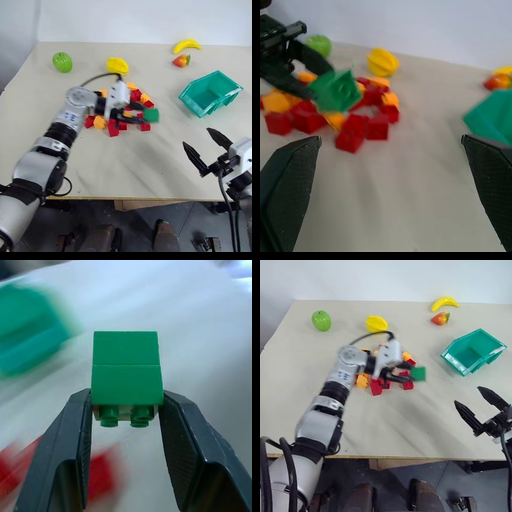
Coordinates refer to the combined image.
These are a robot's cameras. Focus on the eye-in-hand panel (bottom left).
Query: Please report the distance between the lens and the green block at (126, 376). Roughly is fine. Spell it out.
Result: Nine centimetres.
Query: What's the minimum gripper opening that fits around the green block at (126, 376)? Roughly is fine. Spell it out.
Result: Three centimetres.
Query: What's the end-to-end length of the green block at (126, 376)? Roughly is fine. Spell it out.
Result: Four centimetres.
